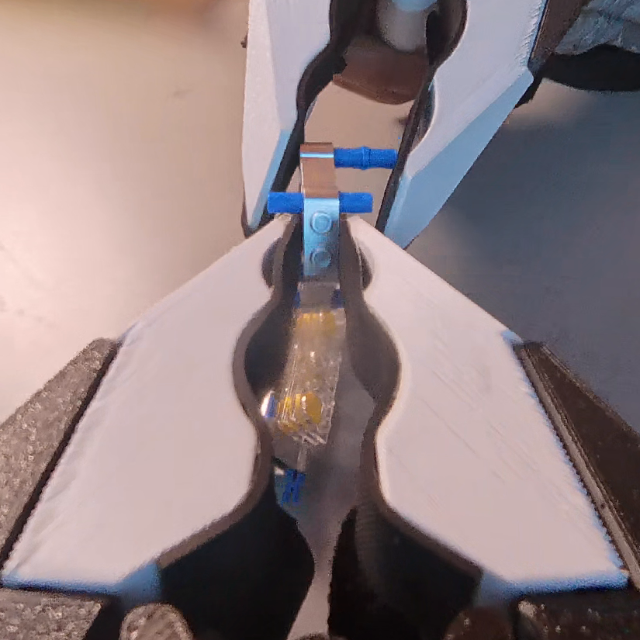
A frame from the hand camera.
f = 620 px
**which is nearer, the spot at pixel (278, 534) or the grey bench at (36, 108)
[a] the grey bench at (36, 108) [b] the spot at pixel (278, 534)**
[b] the spot at pixel (278, 534)

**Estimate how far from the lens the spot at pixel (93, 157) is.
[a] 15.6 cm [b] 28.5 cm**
[b] 28.5 cm

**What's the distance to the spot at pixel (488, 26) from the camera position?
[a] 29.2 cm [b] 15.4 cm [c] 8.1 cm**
[b] 15.4 cm

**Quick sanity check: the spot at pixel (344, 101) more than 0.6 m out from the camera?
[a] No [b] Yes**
[a] No

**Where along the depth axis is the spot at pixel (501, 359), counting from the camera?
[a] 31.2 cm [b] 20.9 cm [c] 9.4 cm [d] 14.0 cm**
[c] 9.4 cm

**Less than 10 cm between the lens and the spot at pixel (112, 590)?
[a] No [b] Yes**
[b] Yes

